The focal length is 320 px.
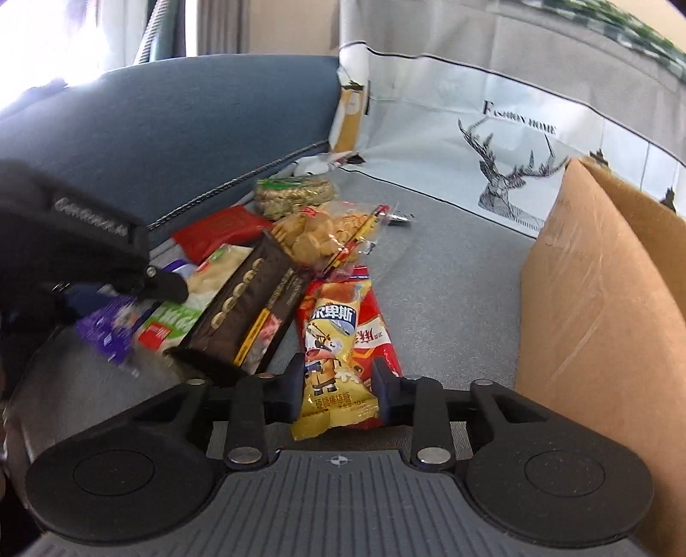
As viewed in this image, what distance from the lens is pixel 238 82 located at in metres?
0.268

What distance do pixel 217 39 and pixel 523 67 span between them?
769 mm

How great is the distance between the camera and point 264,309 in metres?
0.185

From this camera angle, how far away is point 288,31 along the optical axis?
2.204 feet

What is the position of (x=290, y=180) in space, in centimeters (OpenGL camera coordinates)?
(-5.2, 11.5, -32.9)

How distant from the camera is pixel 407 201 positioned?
0.374m

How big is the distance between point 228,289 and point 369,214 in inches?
5.02

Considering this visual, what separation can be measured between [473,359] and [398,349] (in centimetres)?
5.4

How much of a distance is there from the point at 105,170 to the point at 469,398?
25.0 centimetres

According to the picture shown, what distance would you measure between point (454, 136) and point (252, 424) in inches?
20.08

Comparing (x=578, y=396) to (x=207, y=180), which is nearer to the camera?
(x=578, y=396)

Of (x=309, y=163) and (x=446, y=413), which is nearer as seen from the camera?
(x=446, y=413)

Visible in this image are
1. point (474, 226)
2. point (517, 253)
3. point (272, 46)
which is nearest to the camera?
point (517, 253)

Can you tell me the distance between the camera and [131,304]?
0.533ft

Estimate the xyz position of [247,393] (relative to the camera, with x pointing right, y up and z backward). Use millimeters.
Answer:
(-26, -30, -84)

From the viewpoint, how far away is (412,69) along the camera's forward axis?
1.465 ft

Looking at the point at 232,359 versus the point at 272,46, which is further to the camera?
the point at 272,46

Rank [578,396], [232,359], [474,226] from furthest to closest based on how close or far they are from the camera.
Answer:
[474,226], [232,359], [578,396]

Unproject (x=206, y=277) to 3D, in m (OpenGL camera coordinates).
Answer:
(-0.087, 0.007, -0.199)

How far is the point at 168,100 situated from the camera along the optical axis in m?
0.204

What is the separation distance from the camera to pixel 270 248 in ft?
0.694

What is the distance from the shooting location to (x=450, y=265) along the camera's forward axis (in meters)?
0.285

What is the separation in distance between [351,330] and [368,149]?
16.18 inches
